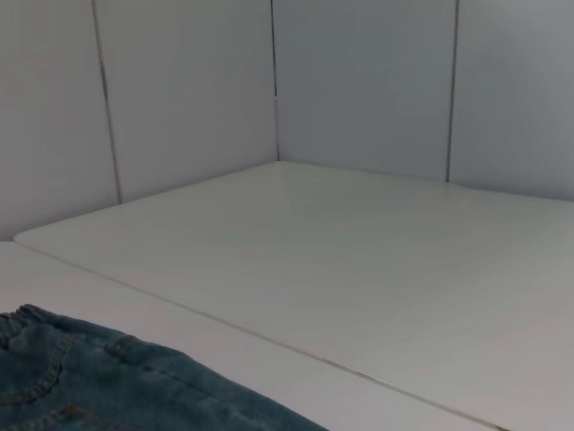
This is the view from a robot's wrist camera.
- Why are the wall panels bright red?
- The wall panels aren't red; they are a plain pale grey.
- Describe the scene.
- A blue denim garment with visible stitching and a gathered edge lies at the lower left on a smooth white surface. A seam runs across the surface, and plain grey-white panels meet in a corner behind it. The rest of the surface is empty.
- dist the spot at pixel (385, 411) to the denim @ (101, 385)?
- 20.8 cm.
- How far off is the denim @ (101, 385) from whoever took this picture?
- 43.2 cm.
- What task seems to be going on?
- Probably handling or folding clothing
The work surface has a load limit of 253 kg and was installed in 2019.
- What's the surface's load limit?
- 253 kg
